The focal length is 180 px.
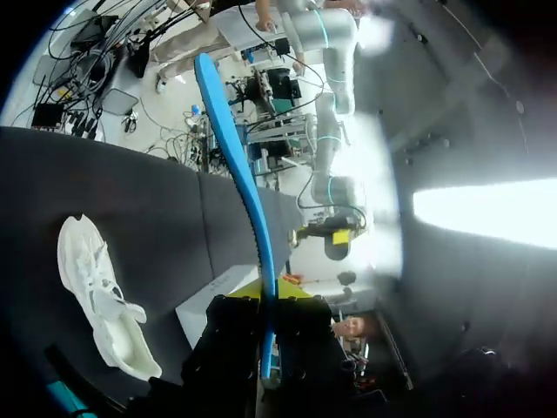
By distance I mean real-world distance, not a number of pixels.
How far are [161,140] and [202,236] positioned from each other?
119.1 centimetres

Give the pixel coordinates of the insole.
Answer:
[235,149]

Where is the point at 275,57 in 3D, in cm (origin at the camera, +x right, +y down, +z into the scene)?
(7.2, -392.0, 350.6)

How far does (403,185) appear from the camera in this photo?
352.4 cm

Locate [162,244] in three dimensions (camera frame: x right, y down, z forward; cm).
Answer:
(-27.2, 8.2, 39.2)

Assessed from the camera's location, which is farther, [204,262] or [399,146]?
[399,146]

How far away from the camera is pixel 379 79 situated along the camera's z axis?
9.780 ft

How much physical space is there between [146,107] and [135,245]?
4.489 ft

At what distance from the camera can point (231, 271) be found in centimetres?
66.7

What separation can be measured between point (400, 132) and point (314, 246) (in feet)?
10.941

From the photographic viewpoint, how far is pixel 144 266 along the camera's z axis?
12.77 inches

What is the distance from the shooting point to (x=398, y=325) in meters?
2.789

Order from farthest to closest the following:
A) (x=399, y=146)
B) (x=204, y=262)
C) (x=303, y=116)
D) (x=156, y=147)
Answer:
(x=399, y=146) → (x=303, y=116) → (x=156, y=147) → (x=204, y=262)

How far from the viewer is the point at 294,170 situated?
14.288ft

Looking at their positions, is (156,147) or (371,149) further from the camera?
(371,149)

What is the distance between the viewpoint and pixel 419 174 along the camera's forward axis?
2.702 m

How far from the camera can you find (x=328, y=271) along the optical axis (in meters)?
4.411

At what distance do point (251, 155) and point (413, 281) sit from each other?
14.462ft
